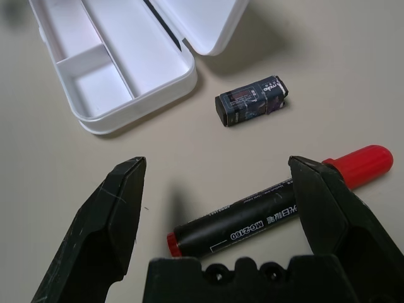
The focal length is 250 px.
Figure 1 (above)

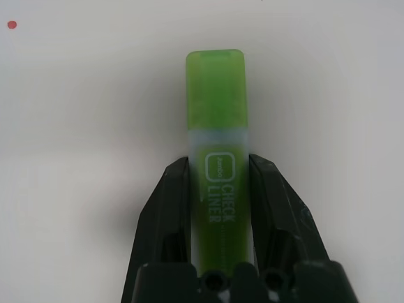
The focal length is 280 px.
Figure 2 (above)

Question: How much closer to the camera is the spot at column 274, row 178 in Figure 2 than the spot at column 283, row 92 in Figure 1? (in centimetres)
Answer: 5.5 cm

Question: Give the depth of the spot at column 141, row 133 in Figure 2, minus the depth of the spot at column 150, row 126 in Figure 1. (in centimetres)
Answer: -4.0 cm

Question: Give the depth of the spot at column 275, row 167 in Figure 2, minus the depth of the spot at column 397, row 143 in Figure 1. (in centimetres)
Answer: -4.0 cm

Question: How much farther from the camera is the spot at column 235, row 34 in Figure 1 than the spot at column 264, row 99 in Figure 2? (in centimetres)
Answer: 7.0 cm

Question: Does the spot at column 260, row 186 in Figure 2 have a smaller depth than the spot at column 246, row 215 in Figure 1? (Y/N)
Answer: Y

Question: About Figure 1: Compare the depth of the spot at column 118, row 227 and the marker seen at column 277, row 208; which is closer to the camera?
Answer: the spot at column 118, row 227

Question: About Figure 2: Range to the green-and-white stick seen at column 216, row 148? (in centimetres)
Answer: 10.7 cm

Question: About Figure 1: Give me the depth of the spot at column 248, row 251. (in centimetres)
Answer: 12.9 cm

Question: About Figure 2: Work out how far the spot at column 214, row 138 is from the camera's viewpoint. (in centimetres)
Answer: 10.8 cm

